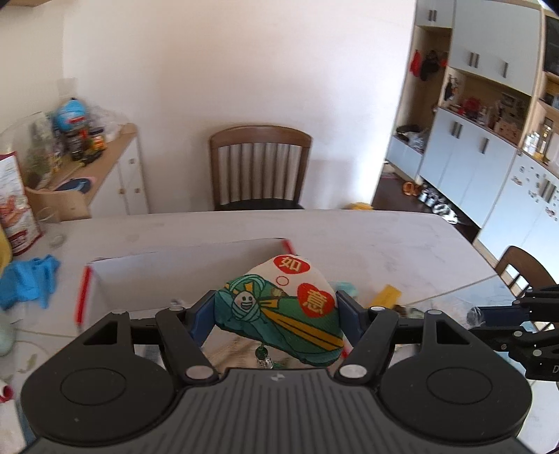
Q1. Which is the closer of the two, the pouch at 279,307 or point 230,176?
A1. The pouch at 279,307.

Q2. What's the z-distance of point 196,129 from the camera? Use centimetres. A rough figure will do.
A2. 104 cm.

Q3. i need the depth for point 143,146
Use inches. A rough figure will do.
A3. 40 in.

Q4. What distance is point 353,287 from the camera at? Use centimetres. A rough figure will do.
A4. 42 cm.

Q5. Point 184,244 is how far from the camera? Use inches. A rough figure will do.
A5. 19 in.

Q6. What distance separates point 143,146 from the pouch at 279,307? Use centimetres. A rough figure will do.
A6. 115 cm.

